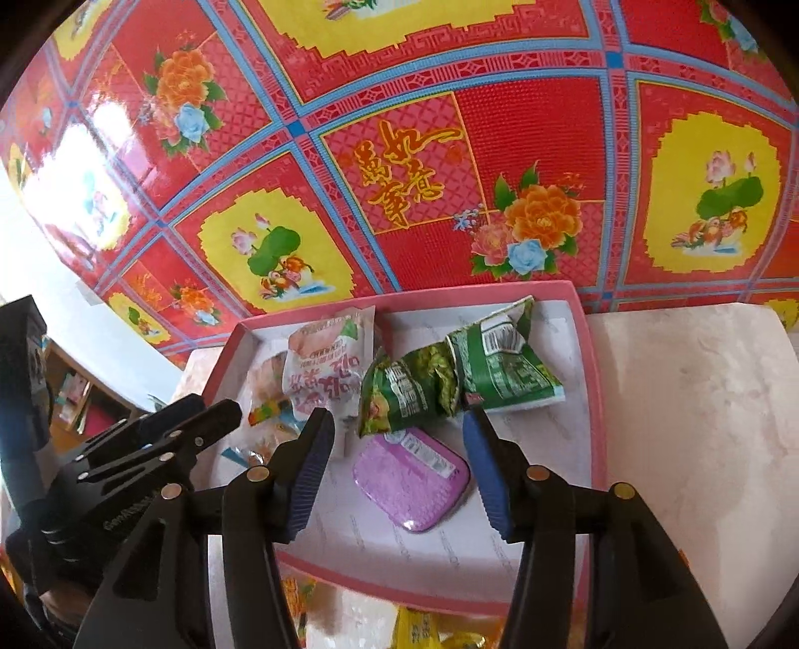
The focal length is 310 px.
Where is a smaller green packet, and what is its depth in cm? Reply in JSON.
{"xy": [500, 373], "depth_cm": 13.9}
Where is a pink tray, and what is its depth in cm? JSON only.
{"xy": [459, 566], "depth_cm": 11.8}
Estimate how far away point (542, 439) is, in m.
0.142
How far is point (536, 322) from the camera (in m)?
0.183
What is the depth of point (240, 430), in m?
0.215
